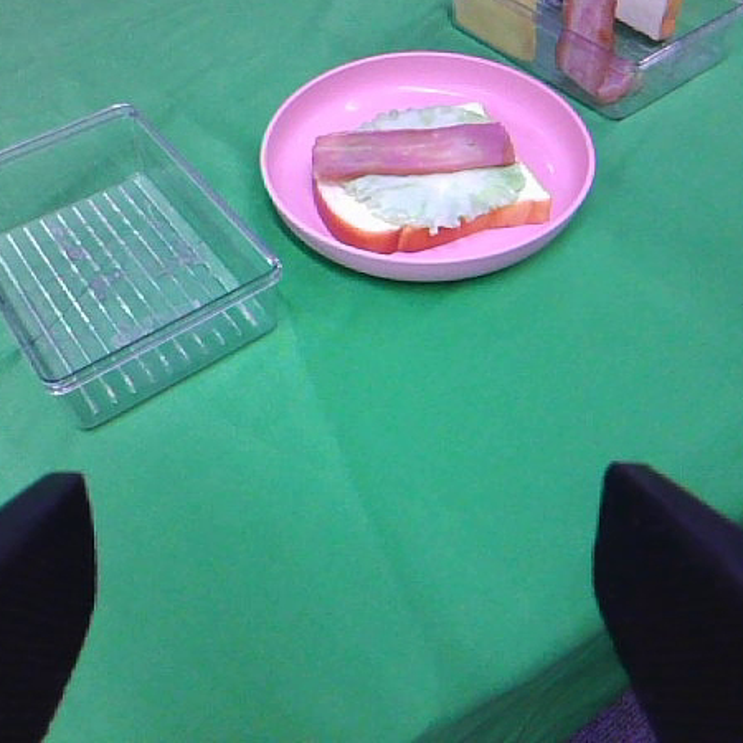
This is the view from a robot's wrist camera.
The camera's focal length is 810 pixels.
### how big is the bacon strip @ <461, 147> lengthwise
12.6 centimetres

### Which would the camera see as farther away: the bread slice @ <350, 218> or the plate @ <362, 89>?
the plate

